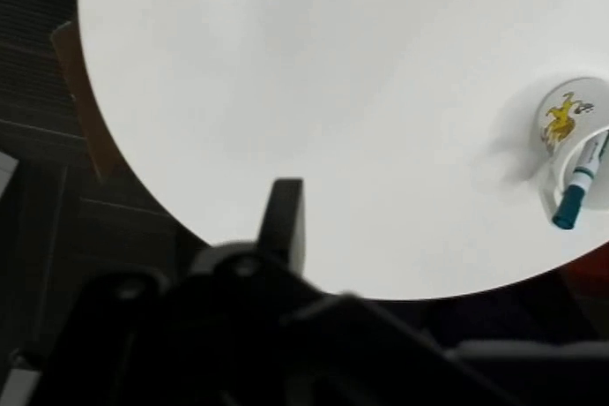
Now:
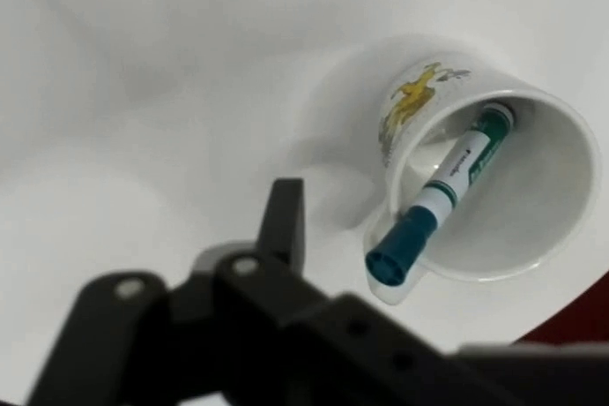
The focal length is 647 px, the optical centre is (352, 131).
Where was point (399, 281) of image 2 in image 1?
[571, 227]
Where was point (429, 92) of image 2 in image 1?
[571, 122]
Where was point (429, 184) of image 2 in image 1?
[577, 169]
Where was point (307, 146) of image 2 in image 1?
[496, 141]
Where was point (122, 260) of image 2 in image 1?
[399, 216]
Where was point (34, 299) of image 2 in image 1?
[354, 242]
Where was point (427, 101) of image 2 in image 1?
[571, 129]
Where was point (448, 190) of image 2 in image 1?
[588, 171]
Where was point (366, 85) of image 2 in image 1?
[528, 104]
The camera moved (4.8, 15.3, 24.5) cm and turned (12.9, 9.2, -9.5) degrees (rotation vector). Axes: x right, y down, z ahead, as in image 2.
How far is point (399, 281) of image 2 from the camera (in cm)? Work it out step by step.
Match in image 1: (571, 227)
Lens distortion: small
Without the rotation = (571, 227) rotated by (-12.9, -9.2, 9.5) degrees = (439, 404)
Disparity in y = 404 - 281 = 123 px
Pixels from centre = 404 - 131 = 273 px
Depth = (focal length * move down - pixels from centre * move ahead) / disparity = (647 * 15.3 - 273 * 24.5) / 123 = (9899.1 - 6688.5) / 123 = 3210.6 / 123 = 26.1 cm
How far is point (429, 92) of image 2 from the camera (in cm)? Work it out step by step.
Match in image 1: (571, 122)
Lens distortion: small
Without the rotation = (571, 122) rotated by (-12.9, -9.2, 9.5) degrees = (451, 295)
Disparity in y = 295 - 92 = 203 px
Pixels from centre = 295 - 131 = 164 px
Depth = (focal length * move down - pixels from centre * move ahead) / disparity = (647 * 15.3 - 164 * 24.5) / 203 = (9899.1 - 4018) / 203 = 5881.1 / 203 = 29.0 cm
